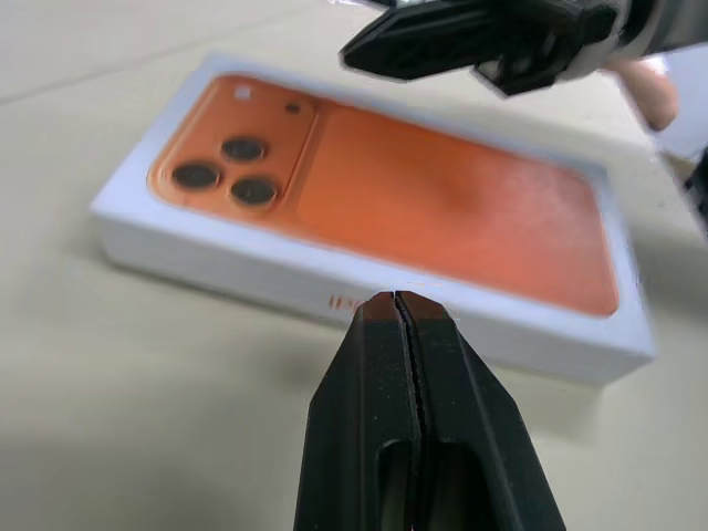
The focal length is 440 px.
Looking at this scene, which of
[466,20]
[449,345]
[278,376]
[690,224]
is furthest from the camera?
[690,224]

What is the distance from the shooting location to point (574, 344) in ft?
0.459

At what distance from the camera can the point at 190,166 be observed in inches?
5.79

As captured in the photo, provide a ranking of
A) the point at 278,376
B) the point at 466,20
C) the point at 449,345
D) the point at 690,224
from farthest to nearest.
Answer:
the point at 690,224
the point at 466,20
the point at 278,376
the point at 449,345

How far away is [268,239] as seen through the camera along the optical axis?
0.134m

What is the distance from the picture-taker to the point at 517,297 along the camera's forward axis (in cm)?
14.1

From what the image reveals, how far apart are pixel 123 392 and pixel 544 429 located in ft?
0.418

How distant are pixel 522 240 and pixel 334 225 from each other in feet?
0.227

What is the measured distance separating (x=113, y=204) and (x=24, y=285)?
0.043m

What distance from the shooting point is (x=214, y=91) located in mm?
176

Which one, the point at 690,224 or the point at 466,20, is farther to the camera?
the point at 690,224

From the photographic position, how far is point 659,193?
309 millimetres

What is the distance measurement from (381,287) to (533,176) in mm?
96

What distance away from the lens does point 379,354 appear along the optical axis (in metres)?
0.068

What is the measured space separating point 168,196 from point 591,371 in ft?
0.503

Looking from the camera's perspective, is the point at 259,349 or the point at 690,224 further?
the point at 690,224

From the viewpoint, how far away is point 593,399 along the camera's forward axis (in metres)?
0.151

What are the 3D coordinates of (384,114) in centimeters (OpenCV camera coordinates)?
(1.2, -6.6, 18.7)

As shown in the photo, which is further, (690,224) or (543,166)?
(690,224)

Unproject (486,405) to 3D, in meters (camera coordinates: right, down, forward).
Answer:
(0.019, 0.020, 0.063)

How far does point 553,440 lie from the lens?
13.5 cm

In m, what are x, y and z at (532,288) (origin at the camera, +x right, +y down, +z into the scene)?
(0.059, 0.007, 0.145)

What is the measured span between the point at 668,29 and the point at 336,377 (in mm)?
220
